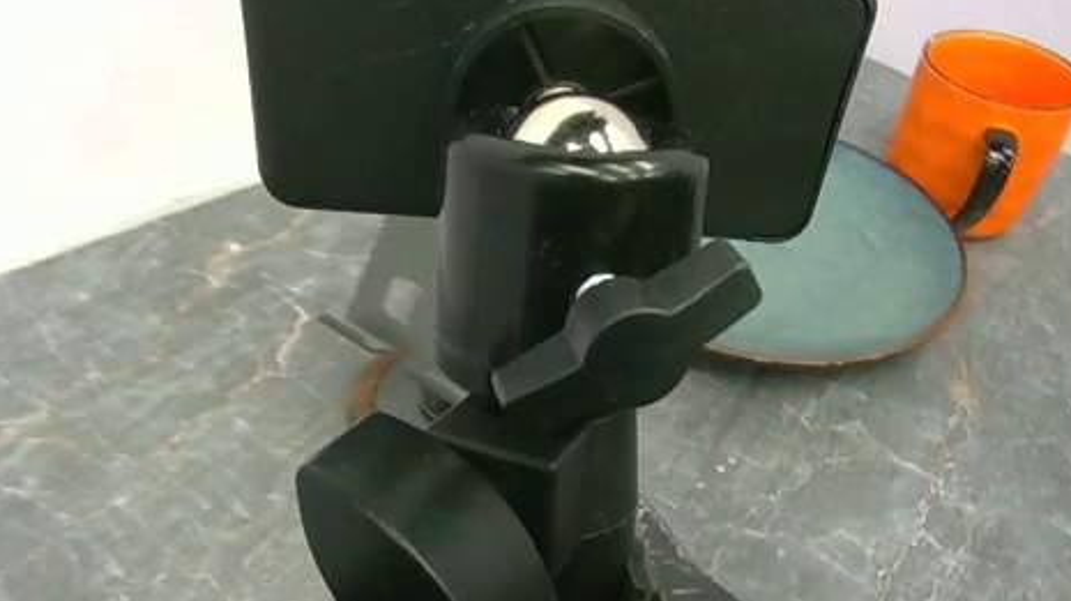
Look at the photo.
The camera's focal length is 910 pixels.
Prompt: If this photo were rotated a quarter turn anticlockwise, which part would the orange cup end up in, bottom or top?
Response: top

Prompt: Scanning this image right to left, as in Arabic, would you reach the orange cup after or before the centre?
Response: before

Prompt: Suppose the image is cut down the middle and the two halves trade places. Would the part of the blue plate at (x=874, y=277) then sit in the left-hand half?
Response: yes

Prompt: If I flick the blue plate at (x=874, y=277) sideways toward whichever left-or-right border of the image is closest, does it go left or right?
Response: right

